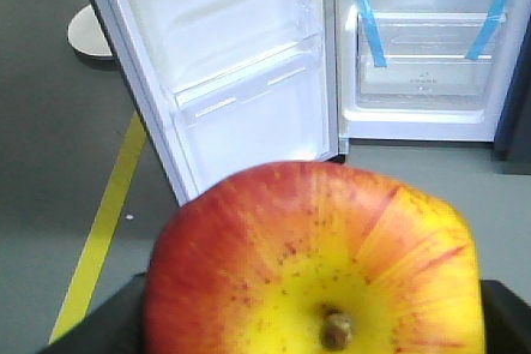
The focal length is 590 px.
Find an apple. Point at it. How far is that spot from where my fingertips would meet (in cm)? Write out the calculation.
Where the fingertips would meet: at (321, 320), depth ≈ 12.0 cm
Apple: at (315, 329), depth ≈ 10.3 cm
Ahead = object depth - fingertip depth = 10.3 - 12.0 = -1.7 cm
Right of the fingertips ≈ -0.1 cm
Down from the fingertips ≈ -0.3 cm
Straight-line distance = √(ahead² + right² + down²) = √((-1.7)² + (-0.1)² + (-0.3)²) = 1.7 cm
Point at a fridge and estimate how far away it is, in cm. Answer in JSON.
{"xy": [278, 31], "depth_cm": 100.4}
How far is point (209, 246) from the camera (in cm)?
10.3
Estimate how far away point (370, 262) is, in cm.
10.4
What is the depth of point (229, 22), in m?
0.938
